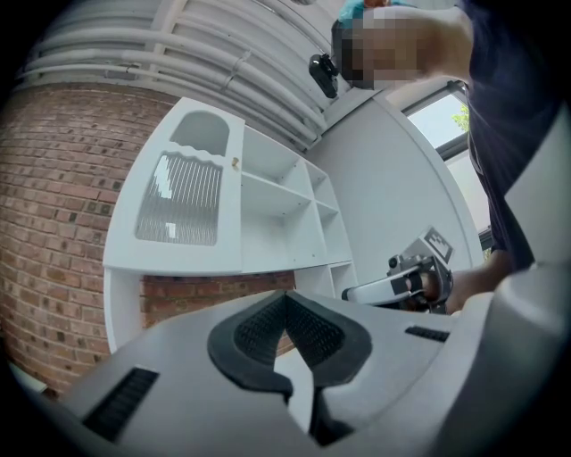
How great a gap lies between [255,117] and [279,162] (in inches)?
27.55

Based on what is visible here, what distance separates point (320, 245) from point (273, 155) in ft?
1.910

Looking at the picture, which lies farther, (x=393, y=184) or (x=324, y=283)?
(x=393, y=184)

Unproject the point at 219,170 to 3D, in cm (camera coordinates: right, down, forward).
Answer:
(-19.8, -17.0, 36.9)

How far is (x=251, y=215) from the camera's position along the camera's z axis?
697 mm

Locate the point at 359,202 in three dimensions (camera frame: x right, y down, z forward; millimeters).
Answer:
(646, -214, 1079)

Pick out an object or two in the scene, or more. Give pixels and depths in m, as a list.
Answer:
- tiny gold knob [235, 163]: 0.403 m

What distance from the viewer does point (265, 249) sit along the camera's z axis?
683 millimetres

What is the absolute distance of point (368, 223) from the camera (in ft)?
3.266

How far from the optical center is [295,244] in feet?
2.393

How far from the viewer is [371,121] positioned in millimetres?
1019

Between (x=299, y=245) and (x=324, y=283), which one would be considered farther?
(x=299, y=245)

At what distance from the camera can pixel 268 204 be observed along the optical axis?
0.667m

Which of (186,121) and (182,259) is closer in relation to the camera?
(182,259)

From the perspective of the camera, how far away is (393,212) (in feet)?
2.817

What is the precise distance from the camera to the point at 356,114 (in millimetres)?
1144

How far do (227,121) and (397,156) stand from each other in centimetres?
124.7

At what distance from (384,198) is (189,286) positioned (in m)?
1.359
